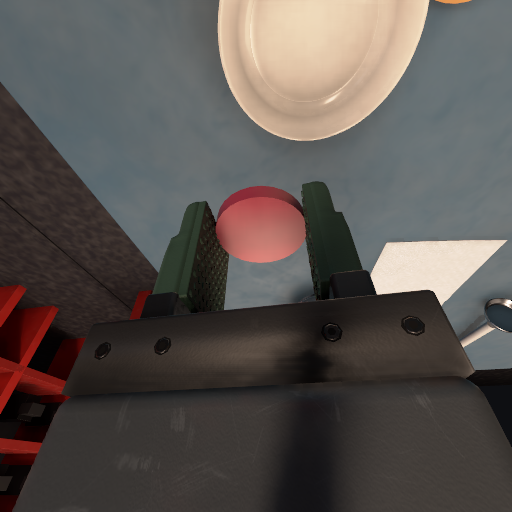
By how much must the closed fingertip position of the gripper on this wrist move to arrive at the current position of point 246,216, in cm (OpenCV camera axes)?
(-0.7, -0.1, -1.3)

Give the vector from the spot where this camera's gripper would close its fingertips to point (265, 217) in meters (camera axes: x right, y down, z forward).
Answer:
(0.002, -0.001, -0.013)

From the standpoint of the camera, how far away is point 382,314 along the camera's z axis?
6.1 centimetres

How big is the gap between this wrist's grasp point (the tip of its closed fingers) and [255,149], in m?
0.150

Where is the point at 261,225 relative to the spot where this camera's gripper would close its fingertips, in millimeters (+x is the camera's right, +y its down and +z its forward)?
(0, 3, -9)

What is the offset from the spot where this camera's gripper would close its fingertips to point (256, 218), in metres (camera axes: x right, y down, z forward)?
(-0.002, 0.000, -0.012)

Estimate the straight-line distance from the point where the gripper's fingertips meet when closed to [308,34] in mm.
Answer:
152

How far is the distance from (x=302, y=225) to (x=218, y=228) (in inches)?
1.56

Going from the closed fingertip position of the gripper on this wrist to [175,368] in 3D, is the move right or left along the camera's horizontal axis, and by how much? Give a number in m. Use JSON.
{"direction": "left", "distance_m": 0.022}

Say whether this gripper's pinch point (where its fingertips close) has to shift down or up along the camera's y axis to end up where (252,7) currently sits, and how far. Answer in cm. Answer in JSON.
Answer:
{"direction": "up", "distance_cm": 14.8}

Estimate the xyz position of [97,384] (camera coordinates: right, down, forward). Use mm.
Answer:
(-40, 32, 65)

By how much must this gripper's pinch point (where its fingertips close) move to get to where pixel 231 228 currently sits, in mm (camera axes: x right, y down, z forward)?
(-14, 4, -8)

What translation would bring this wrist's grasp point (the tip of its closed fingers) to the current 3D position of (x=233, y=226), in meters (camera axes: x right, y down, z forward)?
(-0.013, 0.003, -0.009)

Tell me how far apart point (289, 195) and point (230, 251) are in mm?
42

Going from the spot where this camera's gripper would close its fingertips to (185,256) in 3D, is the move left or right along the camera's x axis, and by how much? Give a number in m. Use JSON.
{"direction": "left", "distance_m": 0.029}

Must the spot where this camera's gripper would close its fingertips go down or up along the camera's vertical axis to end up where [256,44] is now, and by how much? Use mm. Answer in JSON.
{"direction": "up", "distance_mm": 135}

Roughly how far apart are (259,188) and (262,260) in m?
0.043

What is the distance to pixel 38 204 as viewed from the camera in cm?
128.5

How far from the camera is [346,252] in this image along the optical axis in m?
0.083

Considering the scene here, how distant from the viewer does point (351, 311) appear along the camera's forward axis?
0.207 ft
